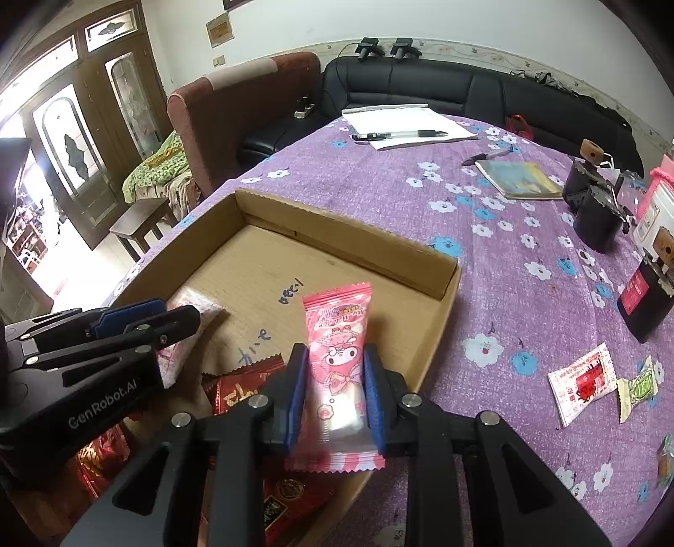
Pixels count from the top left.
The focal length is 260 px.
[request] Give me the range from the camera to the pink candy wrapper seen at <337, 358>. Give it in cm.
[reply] Approximately 10.6 centimetres.
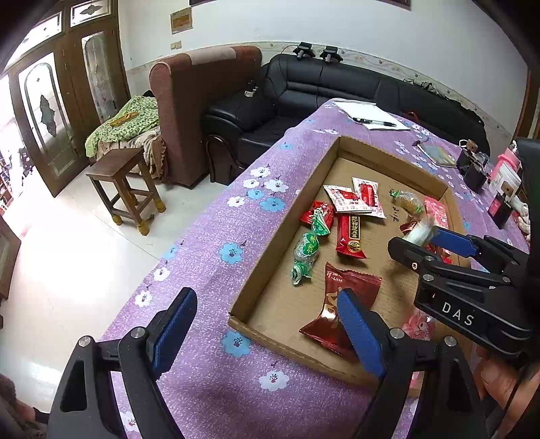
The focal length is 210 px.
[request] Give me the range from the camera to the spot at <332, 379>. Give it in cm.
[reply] Approximately 12.2 centimetres.
